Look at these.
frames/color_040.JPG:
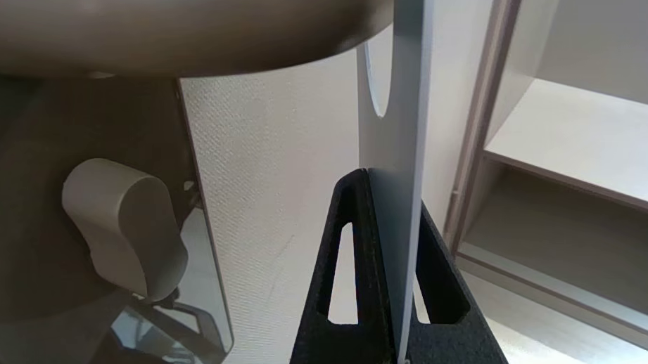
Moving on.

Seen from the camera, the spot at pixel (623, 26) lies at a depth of 1.145 m.
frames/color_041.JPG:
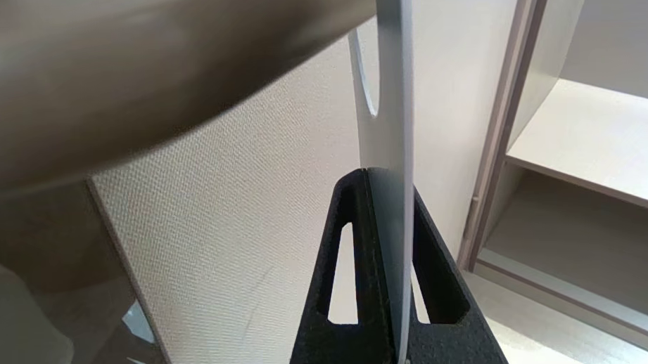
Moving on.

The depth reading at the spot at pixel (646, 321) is 1.036 m.
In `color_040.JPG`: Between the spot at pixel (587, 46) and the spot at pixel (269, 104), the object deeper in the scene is the spot at pixel (587, 46).
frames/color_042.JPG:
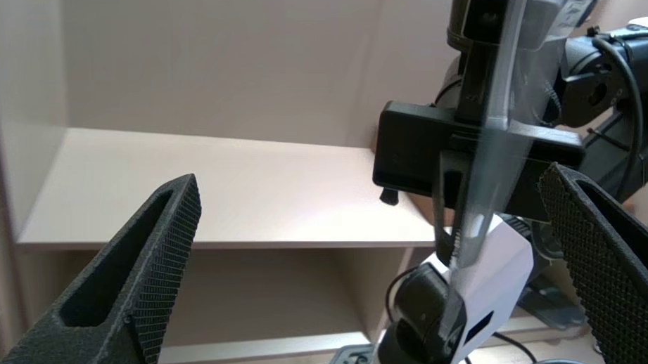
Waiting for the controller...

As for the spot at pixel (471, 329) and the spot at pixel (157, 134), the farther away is the spot at pixel (157, 134).
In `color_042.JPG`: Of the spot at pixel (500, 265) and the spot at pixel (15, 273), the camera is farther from the spot at pixel (15, 273).
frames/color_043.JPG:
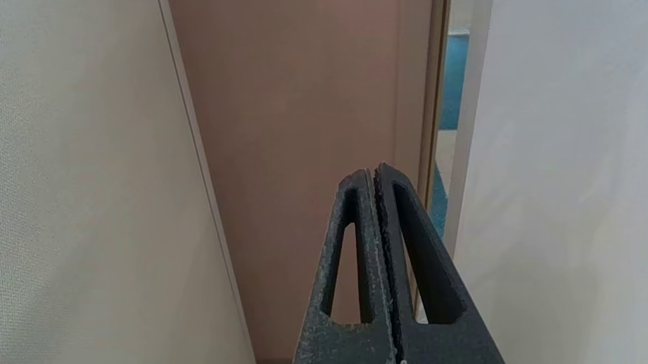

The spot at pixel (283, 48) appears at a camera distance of 0.578 m.
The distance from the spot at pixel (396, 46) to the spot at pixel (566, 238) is 0.323 m.
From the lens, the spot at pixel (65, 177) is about 0.268 m away.
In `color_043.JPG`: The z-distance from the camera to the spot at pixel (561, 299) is 0.632 m.
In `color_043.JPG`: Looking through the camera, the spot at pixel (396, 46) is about 0.582 m away.
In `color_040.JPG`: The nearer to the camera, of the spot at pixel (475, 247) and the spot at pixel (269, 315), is the spot at pixel (269, 315).
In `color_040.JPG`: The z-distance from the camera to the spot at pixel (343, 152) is 0.320 m.
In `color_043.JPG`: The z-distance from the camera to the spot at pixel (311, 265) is 0.788 m.
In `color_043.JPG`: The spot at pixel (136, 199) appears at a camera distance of 0.359 m.
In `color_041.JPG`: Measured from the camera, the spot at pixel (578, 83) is 1.252 m away.
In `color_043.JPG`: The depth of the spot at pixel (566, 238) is 0.568 m.
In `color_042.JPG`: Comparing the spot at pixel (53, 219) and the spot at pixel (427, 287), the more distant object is the spot at pixel (53, 219).
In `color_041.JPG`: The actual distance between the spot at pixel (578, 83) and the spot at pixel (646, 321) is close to 0.636 m.
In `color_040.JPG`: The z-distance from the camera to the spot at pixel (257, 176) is 0.229 m.
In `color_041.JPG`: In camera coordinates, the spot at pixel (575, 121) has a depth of 1.099 m.
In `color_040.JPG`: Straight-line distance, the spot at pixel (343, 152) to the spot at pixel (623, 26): 1.163 m.
